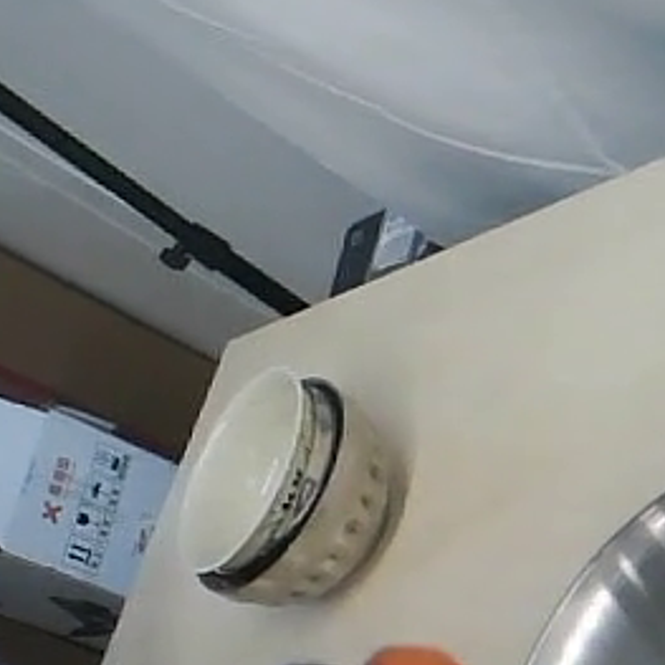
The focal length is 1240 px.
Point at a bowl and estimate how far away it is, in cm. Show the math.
Pixel: (286, 501)
Endpoints: (261, 602), (317, 379)
Size in pixels = √((317 − 261)² + (602 − 379)²) = 230 px
Actual size ≈ 12.8 cm
Distance = focal length × actual size ÷ size in pixels = 1240 × 12.8 ÷ 230 = 69.0 cm
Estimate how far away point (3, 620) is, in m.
1.766
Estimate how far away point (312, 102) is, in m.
0.872
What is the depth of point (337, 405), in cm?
69.1
